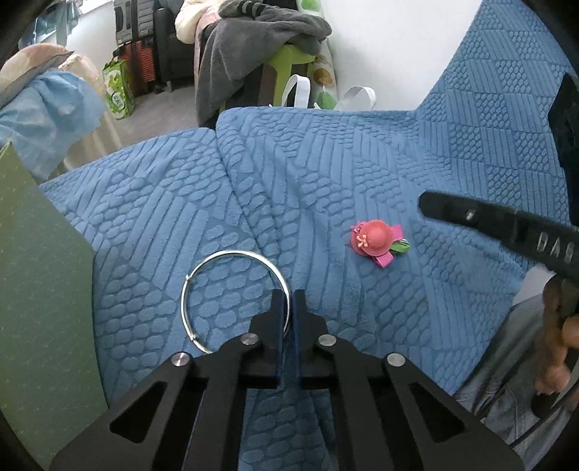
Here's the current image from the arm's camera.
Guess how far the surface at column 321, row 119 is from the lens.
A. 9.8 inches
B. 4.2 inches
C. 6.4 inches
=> A
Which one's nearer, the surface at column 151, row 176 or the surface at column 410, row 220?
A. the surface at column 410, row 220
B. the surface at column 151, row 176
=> B
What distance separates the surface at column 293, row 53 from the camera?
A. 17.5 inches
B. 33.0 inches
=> A
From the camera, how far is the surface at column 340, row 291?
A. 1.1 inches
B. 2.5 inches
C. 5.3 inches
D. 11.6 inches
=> C
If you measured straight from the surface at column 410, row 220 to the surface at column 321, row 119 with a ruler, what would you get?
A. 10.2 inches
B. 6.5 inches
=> B
